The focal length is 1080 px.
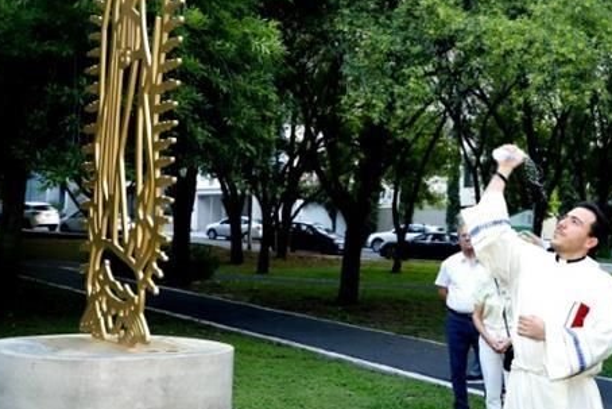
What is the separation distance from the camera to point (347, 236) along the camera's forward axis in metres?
21.5

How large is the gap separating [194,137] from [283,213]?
2010 cm

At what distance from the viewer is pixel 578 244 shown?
518cm

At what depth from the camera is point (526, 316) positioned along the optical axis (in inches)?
203

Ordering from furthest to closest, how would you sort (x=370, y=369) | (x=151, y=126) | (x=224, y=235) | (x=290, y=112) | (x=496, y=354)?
(x=224, y=235) > (x=290, y=112) > (x=370, y=369) > (x=496, y=354) > (x=151, y=126)

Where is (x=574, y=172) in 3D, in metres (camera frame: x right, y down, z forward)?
(6.22, -0.75, 24.57)

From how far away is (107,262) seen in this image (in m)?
5.16

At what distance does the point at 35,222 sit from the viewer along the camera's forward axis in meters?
47.9

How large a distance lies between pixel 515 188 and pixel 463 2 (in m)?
11.2

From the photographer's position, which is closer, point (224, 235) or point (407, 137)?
point (407, 137)

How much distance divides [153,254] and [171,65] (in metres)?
0.87

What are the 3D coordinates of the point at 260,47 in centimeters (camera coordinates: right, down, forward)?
(-58, -205, 1432)

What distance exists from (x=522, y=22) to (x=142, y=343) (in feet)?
36.2

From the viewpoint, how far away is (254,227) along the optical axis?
2203 inches

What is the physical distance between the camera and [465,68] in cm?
1611

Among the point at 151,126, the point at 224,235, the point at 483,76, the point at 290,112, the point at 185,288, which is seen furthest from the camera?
the point at 224,235

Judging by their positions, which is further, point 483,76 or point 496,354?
point 483,76

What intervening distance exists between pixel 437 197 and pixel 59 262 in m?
18.6

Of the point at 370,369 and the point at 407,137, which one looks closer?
the point at 370,369

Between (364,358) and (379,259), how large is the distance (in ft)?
92.1

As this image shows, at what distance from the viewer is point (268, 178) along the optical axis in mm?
29182

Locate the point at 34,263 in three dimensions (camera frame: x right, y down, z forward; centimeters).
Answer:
(-695, 153, 2899)

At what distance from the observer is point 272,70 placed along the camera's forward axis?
51.6 ft
